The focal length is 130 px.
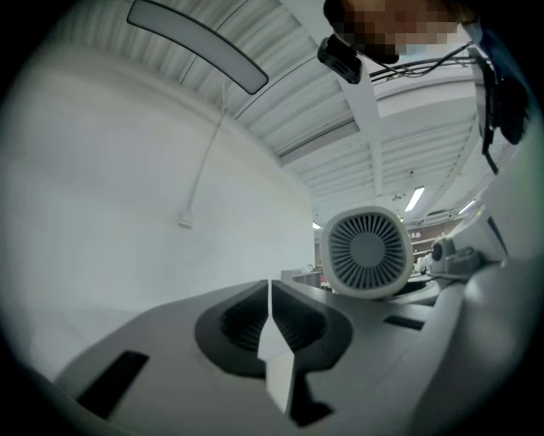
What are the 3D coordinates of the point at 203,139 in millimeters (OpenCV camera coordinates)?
(-594, -682, 931)

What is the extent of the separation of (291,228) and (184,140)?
1485 mm

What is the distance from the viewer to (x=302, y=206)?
2.109 metres

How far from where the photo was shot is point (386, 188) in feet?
7.217

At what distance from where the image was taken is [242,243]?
1025 millimetres

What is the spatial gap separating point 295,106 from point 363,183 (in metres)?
2.102

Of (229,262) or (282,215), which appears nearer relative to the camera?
(229,262)

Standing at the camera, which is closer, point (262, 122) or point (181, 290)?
point (181, 290)

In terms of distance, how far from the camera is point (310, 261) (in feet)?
6.255

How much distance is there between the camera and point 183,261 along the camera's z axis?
653 mm

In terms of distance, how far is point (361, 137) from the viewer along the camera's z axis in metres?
1.198

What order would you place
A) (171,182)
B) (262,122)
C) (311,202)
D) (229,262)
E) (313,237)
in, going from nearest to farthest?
1. (171,182)
2. (229,262)
3. (262,122)
4. (313,237)
5. (311,202)

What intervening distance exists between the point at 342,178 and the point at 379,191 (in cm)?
95.1

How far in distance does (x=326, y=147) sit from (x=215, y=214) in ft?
4.994

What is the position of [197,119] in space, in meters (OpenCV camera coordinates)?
(-0.679, -0.896, 0.900)

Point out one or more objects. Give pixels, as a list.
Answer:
- hair dryer [367, 254]

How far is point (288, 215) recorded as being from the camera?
170.1cm

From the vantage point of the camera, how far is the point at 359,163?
1.832m
